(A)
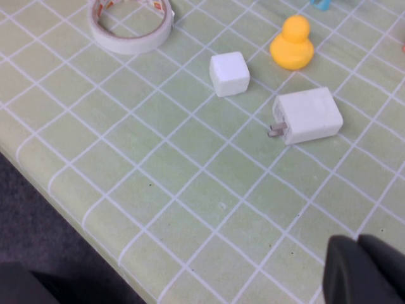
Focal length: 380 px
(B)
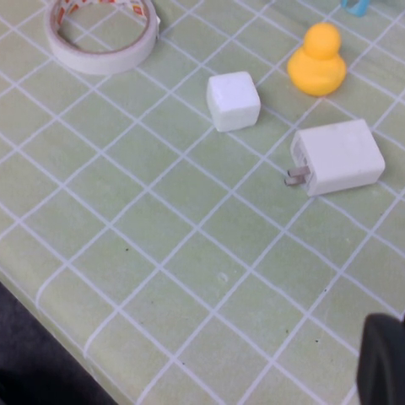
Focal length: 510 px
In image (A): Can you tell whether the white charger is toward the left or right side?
right
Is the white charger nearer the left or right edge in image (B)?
right
